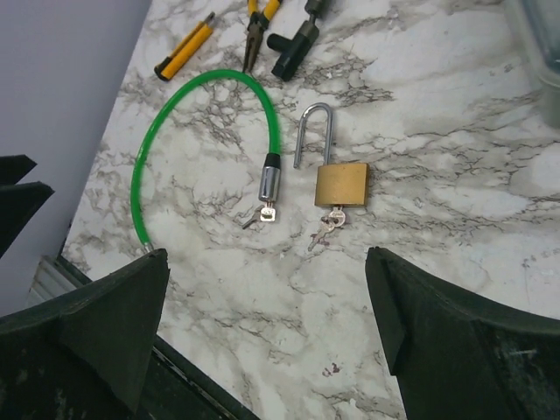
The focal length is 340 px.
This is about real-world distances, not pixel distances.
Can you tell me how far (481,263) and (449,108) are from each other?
5.95 inches

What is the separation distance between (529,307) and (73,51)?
2.605ft

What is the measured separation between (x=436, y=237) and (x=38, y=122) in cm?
69.6

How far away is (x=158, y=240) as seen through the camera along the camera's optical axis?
521 millimetres

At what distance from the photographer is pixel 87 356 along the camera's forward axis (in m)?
0.085

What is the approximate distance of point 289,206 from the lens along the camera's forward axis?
1.336ft

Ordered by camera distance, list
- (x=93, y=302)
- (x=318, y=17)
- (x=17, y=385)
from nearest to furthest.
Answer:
1. (x=17, y=385)
2. (x=93, y=302)
3. (x=318, y=17)

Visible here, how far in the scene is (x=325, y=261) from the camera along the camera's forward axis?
36.9cm

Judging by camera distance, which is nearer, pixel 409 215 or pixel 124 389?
pixel 124 389

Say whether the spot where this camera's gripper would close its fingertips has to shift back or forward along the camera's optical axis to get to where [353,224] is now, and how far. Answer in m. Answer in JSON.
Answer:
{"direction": "forward", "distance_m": 0.211}

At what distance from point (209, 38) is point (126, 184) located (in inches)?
11.08

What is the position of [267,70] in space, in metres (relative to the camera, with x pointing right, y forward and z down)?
(-0.021, 0.469, -0.195)

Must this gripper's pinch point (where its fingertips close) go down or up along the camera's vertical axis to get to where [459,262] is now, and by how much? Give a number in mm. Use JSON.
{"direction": "down", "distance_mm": 25}

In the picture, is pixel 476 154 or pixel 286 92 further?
pixel 286 92

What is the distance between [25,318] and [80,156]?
0.728 metres

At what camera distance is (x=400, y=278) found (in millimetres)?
110

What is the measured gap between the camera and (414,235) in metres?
0.326

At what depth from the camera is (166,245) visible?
50.9 centimetres

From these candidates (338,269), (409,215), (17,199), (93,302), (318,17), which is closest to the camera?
(93,302)

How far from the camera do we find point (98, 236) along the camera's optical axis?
61.1 cm

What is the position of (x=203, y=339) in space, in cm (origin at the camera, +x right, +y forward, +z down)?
(-10.2, 43.8, 16.2)

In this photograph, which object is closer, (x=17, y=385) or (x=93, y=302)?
(x=17, y=385)

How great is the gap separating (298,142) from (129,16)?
1.781 ft

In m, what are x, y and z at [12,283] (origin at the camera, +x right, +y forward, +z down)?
(-0.536, 0.672, 0.142)

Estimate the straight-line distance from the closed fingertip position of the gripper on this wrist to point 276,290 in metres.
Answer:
0.256

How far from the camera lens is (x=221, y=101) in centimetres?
50.5

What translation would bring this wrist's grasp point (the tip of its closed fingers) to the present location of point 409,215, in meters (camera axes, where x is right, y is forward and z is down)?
(0.129, 0.183, -0.016)
